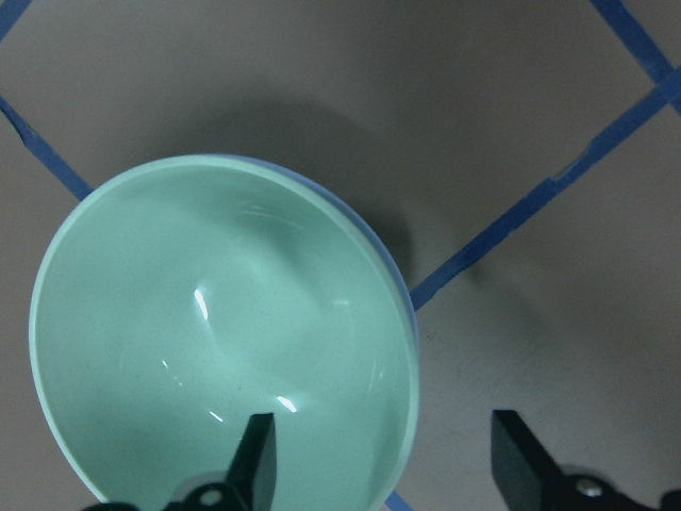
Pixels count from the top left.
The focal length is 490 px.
Please tell me the depth of the spot at (175, 59) as seen from the camera.
A) 36.2 cm B) 23.6 cm C) 85.2 cm D) 55.5 cm

B

So how far away from us is the spot at (140, 266) in this picture?
A) 36.2 cm B) 100.1 cm C) 21.7 cm D) 60.2 cm

C

What's the distance to the spot at (636, 419) from the camera position?
A) 14.2 cm B) 4.4 cm C) 7.9 cm D) 25.6 cm

D

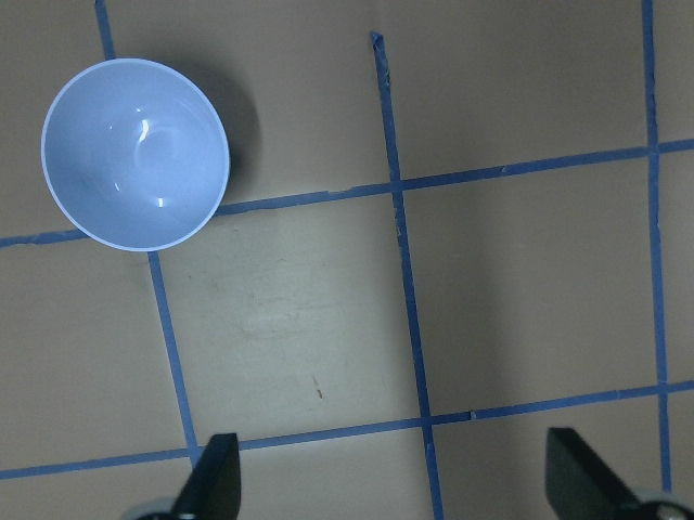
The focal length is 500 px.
Please tell me the depth of the spot at (15, 427) as seen from the camera.
A) 24.6 cm B) 5.8 cm C) 50.6 cm D) 11.9 cm

C

So how far away from us is the spot at (175, 230) in this picture?
A) 77.3 cm B) 42.9 cm C) 23.8 cm

B

What's the distance to the spot at (310, 411) from the camera position?
A) 25.7 cm B) 50.6 cm C) 99.7 cm

B

